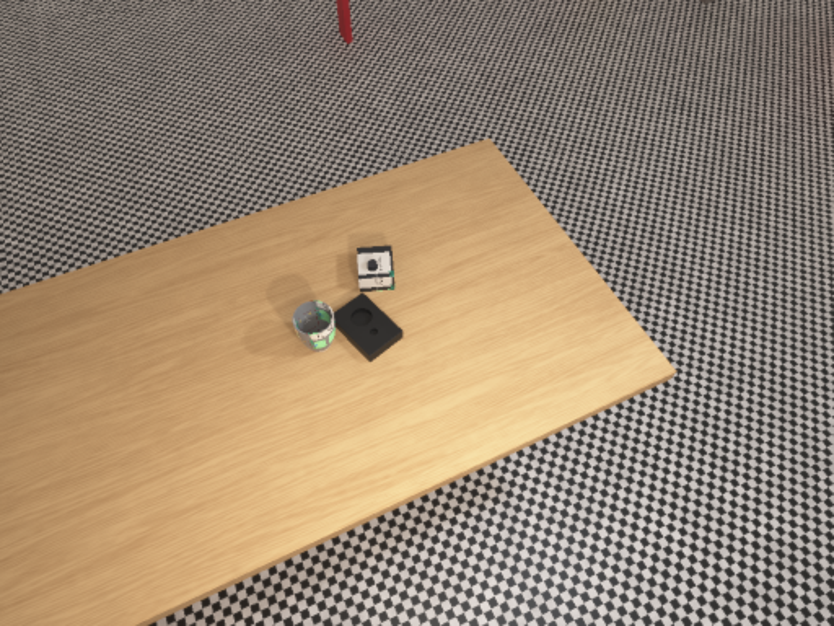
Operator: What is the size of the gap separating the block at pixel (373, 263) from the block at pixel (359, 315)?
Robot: 1.5 cm
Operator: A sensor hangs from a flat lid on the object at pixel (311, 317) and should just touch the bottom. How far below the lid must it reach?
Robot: 7.1 cm
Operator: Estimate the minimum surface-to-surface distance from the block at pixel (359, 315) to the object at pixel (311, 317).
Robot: 1.0 cm
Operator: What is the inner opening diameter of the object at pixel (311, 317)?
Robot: 5.9 cm
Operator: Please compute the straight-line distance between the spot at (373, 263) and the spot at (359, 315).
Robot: 9.3 cm
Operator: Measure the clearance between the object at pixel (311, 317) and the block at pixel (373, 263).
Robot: 8.8 cm
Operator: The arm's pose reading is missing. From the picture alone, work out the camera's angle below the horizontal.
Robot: 56 deg
